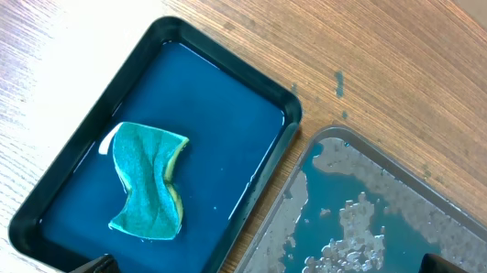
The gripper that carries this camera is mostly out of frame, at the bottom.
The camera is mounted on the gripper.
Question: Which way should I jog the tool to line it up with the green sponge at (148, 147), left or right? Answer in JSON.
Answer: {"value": "left"}

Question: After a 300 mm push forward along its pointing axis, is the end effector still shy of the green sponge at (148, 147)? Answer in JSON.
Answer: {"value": false}

